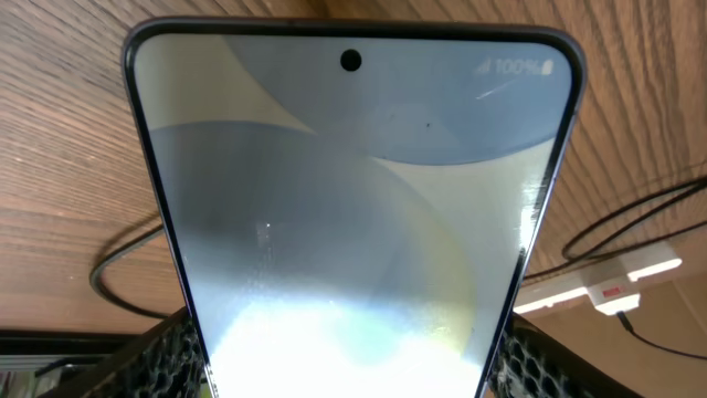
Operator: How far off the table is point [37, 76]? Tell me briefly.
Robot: Its height is 0 mm.
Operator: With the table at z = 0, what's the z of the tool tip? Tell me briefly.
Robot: The drop is 86 mm.
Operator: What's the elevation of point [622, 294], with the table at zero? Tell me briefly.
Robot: Its height is 45 mm.
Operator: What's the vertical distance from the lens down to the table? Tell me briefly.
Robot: It's 106 mm up.
